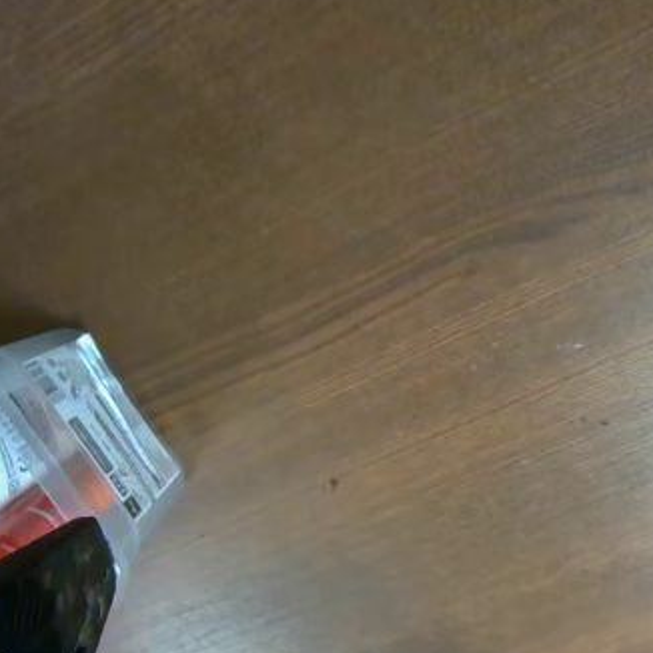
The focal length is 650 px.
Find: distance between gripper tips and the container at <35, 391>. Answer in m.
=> 0.259
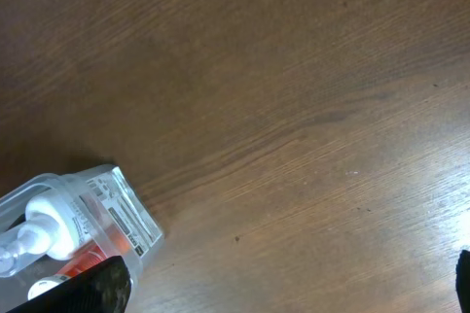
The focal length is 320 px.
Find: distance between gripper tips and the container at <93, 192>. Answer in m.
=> 0.260
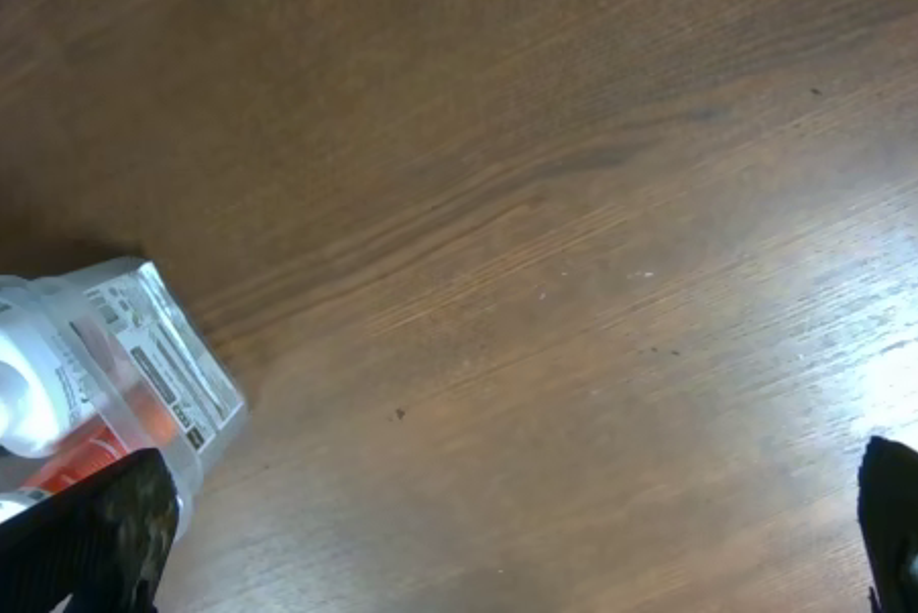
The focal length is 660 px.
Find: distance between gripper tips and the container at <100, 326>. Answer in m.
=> 0.257
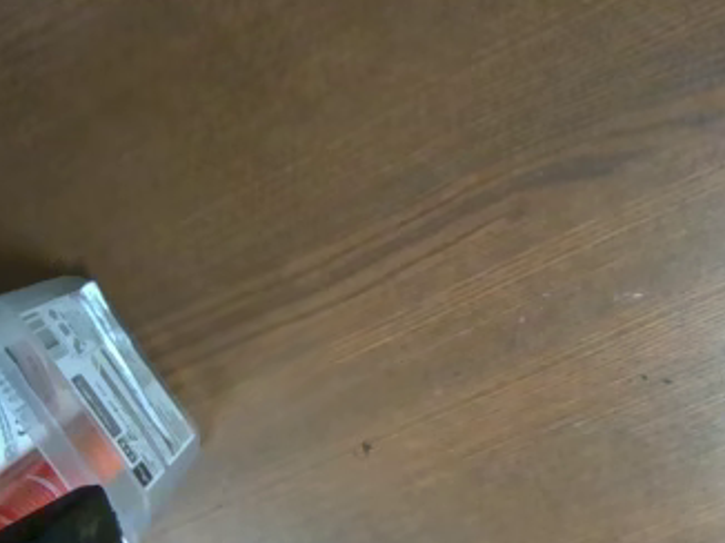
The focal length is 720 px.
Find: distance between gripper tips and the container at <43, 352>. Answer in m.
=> 0.259
